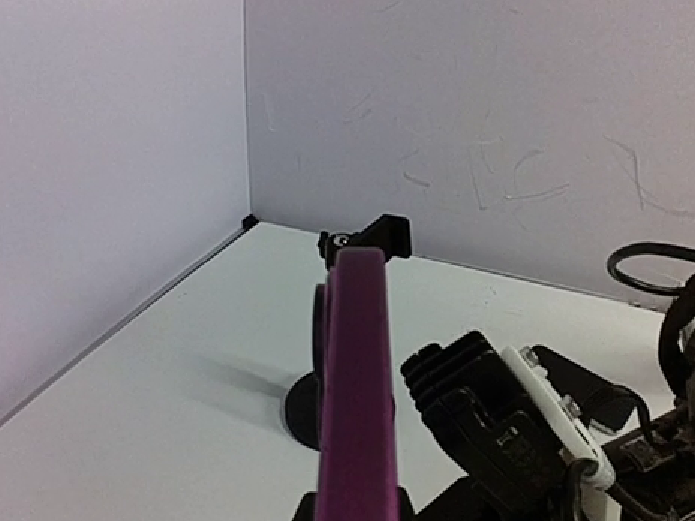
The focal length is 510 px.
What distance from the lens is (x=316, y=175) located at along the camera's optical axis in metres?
0.845

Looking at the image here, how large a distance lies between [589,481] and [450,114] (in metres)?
0.656

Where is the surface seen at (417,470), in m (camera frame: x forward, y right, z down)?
(0.443, 0.064, 0.195)

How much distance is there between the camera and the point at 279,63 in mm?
774

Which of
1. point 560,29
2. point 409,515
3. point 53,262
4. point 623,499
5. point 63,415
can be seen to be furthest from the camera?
point 560,29

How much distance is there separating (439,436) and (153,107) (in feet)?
2.092

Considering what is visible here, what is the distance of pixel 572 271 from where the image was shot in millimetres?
743

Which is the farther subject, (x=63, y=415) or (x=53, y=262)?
(x=53, y=262)

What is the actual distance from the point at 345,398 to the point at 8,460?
0.513 metres

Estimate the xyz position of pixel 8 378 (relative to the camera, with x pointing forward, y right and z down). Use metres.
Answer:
(0.485, -0.388, 0.136)

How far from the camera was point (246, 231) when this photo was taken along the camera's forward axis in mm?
911

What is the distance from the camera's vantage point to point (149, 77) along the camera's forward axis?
606mm

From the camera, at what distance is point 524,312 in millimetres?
664

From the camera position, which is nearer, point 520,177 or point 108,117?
point 108,117

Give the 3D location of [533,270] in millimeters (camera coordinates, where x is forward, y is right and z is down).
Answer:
(769, 294, 16)

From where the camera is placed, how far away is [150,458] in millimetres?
442

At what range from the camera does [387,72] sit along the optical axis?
0.717 meters

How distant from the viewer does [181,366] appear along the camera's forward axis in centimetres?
56.2

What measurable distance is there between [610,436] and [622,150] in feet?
1.292

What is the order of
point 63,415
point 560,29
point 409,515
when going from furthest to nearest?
point 560,29 → point 63,415 → point 409,515

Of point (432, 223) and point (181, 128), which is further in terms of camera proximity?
point (432, 223)

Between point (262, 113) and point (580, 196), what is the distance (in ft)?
1.728

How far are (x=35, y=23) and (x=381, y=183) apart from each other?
55.3 cm
